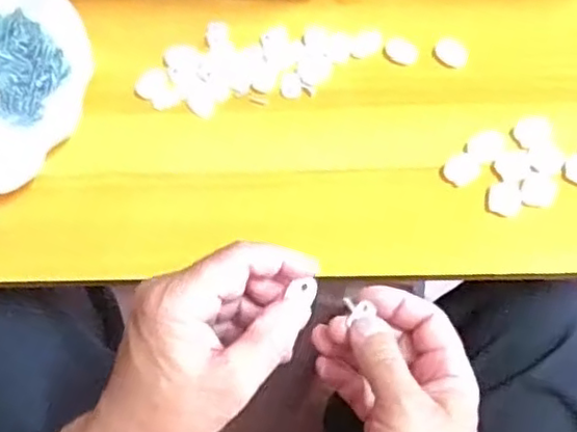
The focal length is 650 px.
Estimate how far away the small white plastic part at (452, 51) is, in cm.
46.6
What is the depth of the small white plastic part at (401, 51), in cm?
46.9
